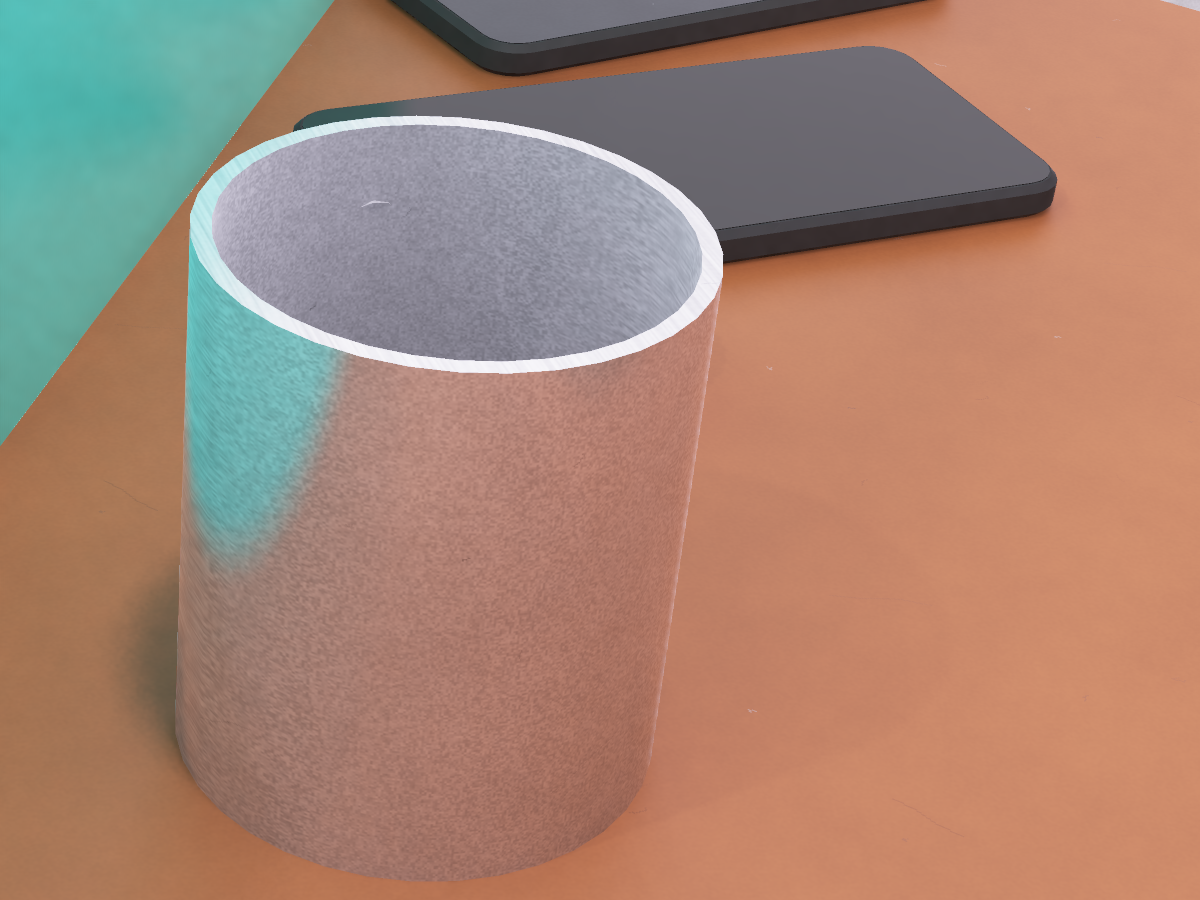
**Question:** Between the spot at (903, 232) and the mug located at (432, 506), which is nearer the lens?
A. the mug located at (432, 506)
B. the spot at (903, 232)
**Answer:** A

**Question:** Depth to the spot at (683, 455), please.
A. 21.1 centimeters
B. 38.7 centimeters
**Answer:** B

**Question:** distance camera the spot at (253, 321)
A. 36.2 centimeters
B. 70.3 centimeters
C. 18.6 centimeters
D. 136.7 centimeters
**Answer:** A

